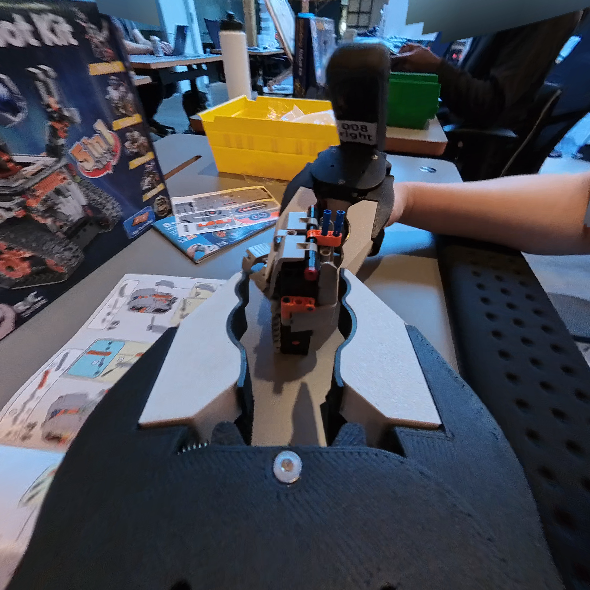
### I want to know how far the grey table seen at (411,296) is from the camera.
28 cm.

### how far is the open white paper booklet seen at (105,338) from the yellow plastic tray seen at (271,140) in real life
41 cm.

### Quick one: depth of the open white paper booklet seen at (105,338)?
23 cm.

